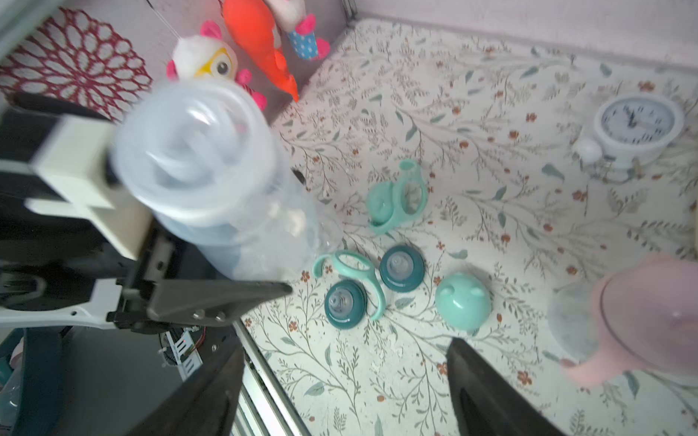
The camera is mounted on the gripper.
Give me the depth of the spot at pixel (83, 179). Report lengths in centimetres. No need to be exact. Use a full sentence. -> The camera is separated from the spot at pixel (83, 179) by 10 centimetres.
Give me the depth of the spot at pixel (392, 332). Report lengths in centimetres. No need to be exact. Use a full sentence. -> The camera is separated from the spot at pixel (392, 332) by 37 centimetres.
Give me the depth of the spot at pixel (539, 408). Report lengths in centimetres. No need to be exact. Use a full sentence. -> The camera is separated from the spot at pixel (539, 408) by 29 centimetres.
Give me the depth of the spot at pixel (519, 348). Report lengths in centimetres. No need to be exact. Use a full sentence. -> The camera is separated from the spot at pixel (519, 348) by 32 centimetres.
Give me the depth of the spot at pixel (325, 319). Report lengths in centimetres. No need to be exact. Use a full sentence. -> The camera is separated from the spot at pixel (325, 319) by 41 centimetres.
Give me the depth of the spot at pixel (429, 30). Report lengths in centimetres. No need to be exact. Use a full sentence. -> The camera is separated from the spot at pixel (429, 30) by 58 centimetres.
